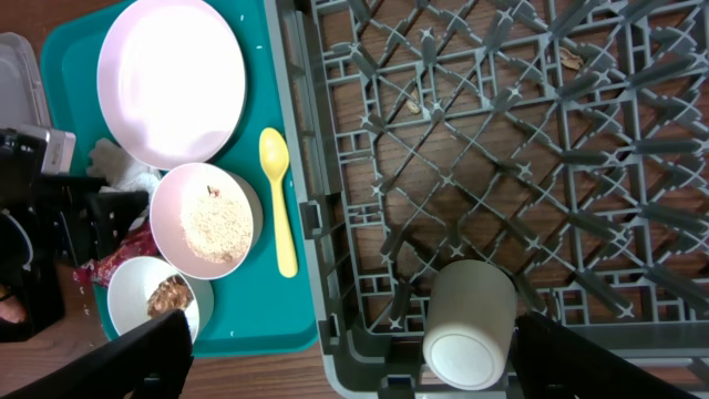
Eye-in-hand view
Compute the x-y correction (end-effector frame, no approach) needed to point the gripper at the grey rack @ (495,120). right: 128 millimeters and up: 1 millimeter
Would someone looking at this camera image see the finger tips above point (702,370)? yes
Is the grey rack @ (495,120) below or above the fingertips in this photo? above
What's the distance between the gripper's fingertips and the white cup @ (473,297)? approximately 204 millimeters
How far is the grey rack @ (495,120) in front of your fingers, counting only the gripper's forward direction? approximately 252 millimeters
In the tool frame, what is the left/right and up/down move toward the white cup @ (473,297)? right: 92 millimeters and down: 111 millimeters
